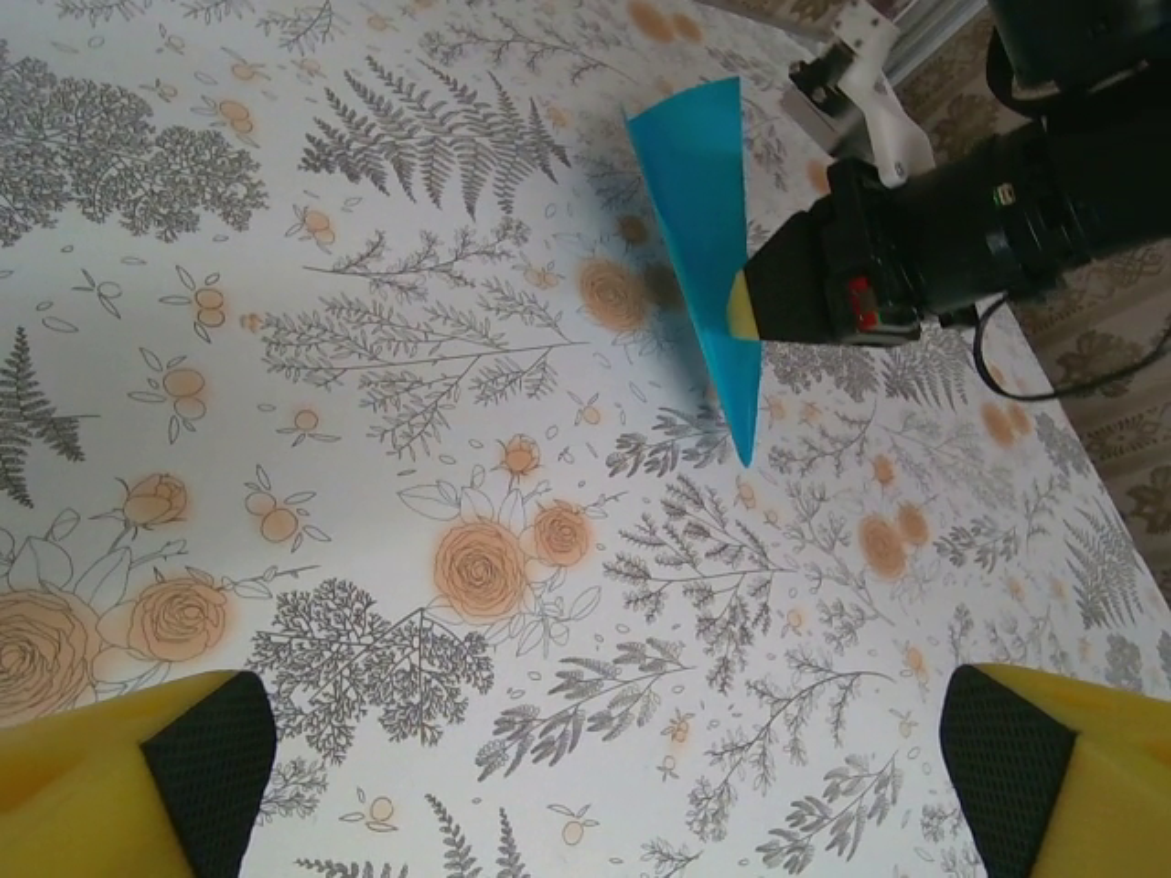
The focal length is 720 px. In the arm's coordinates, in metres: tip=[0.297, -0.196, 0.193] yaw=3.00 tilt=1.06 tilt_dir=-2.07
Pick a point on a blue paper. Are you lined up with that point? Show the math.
Blue paper: at (688, 141)
Going straight down, the gripper lands at: (312, 777)
Gap right in the picture ≈ 0.120 m
Gap up in the picture ≈ 0.294 m
Picture right, in the arm's axes = (cos(yaw), sin(yaw)) = (cos(3.00), sin(3.00)) = (-0.990, 0.141)
Picture up, in the arm's axes = (-sin(yaw), cos(yaw)) = (-0.141, -0.990)
Move = gap right × picture right + gap up × picture up = 0.120 × (-0.990, 0.141) + 0.294 × (-0.141, -0.990) = (-0.160, -0.274) m
Target = tip + move = (0.297, -0.196) + (-0.160, -0.274) = (0.137, -0.470) m
Distance to move = √((-0.160)² + (-0.274)²) = 0.317 m
Lined up (within 0.02 m)? 0.317 ≥ 0.02, so no
